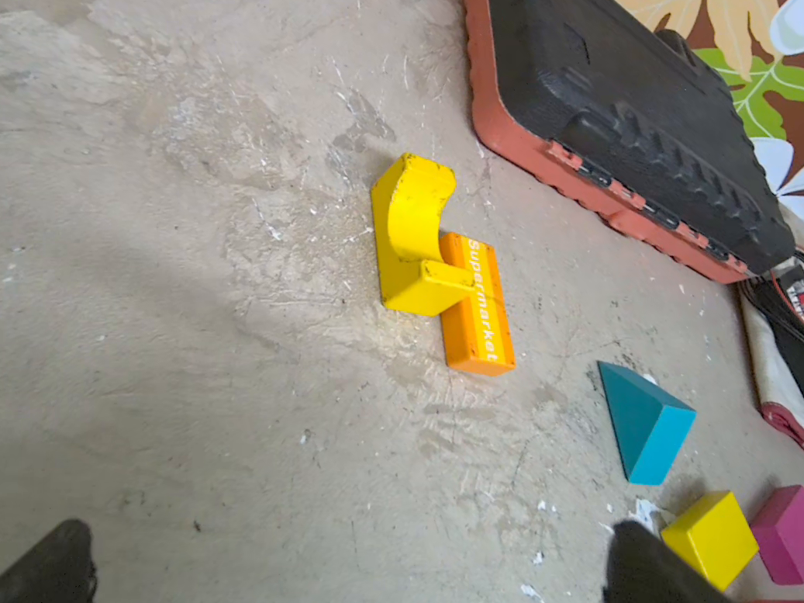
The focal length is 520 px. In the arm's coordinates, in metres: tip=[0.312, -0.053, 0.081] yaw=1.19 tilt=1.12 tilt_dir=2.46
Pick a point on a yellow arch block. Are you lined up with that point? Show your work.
Yellow arch block: at (422, 284)
Where the gripper would land if lowered vertically: (212, 583)
Gap right in the picture ~ 0.062 m
Gap up in the picture ~ 0.094 m
Picture right, in the arm's axes = (cos(yaw), sin(yaw)) = (cos(1.19), sin(1.19)) = (0.372, 0.928)
Picture up, in the arm's axes = (-sin(yaw), cos(yaw)) = (-0.928, 0.372)
Move = gap right * picture right + gap up * picture up = 0.062 * (0.372, 0.928) + 0.094 * (-0.928, 0.372) = (-0.064, 0.093) m
New position = tip + move = (0.312, -0.053) + (-0.064, 0.093) = (0.248, 0.040) m
Distance to move = sqrt((-0.064)**2 + 0.093**2) = 0.113 m
Lined up (within 0.02 m)? 0.113 >= 0.02, so no
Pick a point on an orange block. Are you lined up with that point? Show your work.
Orange block: at (474, 323)
Where the gripper would land if lowered vertically: (212, 583)
Gap right in the picture ~ 0.097 m
Gap up in the picture ~ 0.092 m
Picture right, in the arm's axes = (cos(yaw), sin(yaw)) = (cos(1.19), sin(1.19)) = (0.372, 0.928)
Picture up, in the arm's axes = (-sin(yaw), cos(yaw)) = (-0.928, 0.372)
Move = gap right * picture right + gap up * picture up = 0.097 * (0.372, 0.928) + 0.092 * (-0.928, 0.372) = (-0.049, 0.124) m
New position = tip + move = (0.312, -0.053) + (-0.049, 0.124) = (0.263, 0.071) m
Distance to move = sqrt((-0.049)**2 + 0.124**2) = 0.133 m
Lined up (within 0.02 m)? 0.133 >= 0.02, so no
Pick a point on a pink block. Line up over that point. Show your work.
Pink block: at (789, 529)
Where the gripper would land if lowered vertically: (212, 583)
Gap right in the picture ~ 0.323 m
Gap up in the picture ~ 0.028 m
Picture right, in the arm's axes = (cos(yaw), sin(yaw)) = (cos(1.19), sin(1.19)) = (0.372, 0.928)
Picture up, in the arm's axes = (-sin(yaw), cos(yaw)) = (-0.928, 0.372)
Move = gap right * picture right + gap up * picture up = 0.323 * (0.372, 0.928) + 0.028 * (-0.928, 0.372) = (0.094, 0.310) m
New position = tip + move = (0.312, -0.053) + (0.094, 0.310) = (0.406, 0.257) m
Distance to move = sqrt(0.094**2 + 0.310**2) = 0.324 m
Lined up already (within 0.02 m)? 0.324 >= 0.02, so no
